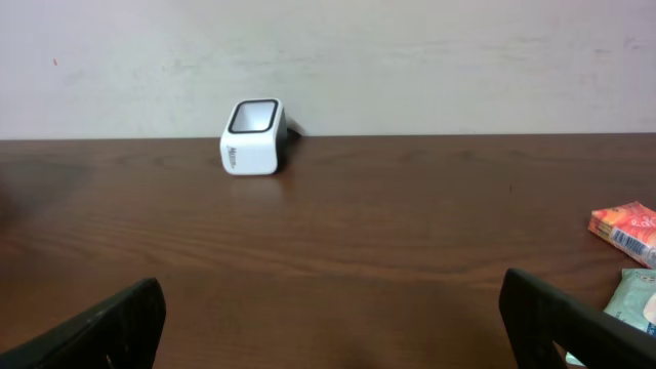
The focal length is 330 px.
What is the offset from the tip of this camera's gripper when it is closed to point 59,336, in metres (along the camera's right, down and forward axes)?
(-0.049, -0.006, -0.034)

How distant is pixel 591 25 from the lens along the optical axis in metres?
0.48

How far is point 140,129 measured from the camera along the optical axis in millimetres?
713

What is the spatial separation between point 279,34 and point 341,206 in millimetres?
326

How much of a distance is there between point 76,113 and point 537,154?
90.5 cm

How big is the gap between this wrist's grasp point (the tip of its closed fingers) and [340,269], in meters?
0.25

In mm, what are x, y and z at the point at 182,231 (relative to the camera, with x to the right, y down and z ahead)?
(-178, 60, 416)

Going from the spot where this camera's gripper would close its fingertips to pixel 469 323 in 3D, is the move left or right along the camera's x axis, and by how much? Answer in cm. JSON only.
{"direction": "right", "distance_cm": 11.9}

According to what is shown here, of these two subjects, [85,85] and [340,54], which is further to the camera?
[85,85]

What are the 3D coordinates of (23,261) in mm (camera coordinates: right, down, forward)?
(-361, 94, 394)

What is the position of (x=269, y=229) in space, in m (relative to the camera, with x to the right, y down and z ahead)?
(-0.068, 0.056, 0.404)

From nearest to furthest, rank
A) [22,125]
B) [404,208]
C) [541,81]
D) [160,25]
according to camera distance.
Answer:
[404,208]
[541,81]
[160,25]
[22,125]

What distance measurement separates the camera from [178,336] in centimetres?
28.4

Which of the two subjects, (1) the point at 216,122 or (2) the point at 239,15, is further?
(1) the point at 216,122

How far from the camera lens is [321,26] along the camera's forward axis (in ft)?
1.78

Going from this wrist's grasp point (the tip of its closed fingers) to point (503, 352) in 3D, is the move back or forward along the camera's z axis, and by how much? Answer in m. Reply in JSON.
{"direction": "forward", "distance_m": 0.152}

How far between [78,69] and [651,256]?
92.8cm

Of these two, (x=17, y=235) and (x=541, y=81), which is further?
(x=541, y=81)

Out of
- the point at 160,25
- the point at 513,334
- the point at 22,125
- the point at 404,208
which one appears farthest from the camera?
the point at 22,125

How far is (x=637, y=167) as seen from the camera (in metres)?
0.45

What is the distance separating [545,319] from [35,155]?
913 mm

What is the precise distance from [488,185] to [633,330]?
0.41 meters

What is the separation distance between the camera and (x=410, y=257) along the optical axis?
0.34 meters

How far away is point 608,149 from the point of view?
1.632 feet

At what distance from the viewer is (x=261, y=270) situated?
1.129ft

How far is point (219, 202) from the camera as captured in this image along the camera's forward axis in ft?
1.53

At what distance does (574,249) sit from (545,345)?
31.7 cm
